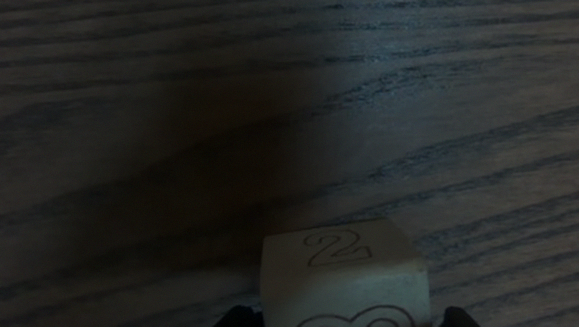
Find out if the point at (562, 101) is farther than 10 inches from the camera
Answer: no
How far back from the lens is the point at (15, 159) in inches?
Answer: 4.4 inches
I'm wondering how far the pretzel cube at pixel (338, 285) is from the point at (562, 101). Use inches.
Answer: 2.8 inches
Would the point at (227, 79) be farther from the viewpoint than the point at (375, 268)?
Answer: yes
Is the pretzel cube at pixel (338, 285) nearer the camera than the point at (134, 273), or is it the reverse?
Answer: the pretzel cube at pixel (338, 285)
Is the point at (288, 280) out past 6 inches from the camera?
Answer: no
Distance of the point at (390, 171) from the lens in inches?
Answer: 4.4 inches
